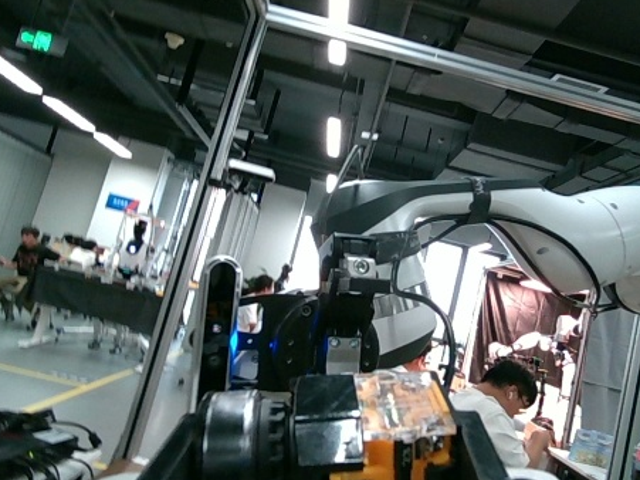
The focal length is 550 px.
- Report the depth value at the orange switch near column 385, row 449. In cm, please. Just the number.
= 13.3
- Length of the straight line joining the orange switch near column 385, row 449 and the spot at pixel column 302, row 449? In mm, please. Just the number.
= 20
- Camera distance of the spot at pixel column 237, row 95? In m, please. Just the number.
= 1.398
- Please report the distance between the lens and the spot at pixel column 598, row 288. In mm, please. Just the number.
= 523
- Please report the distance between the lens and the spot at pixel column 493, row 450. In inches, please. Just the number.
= 5.1
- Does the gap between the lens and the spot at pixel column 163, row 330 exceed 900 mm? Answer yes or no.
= yes
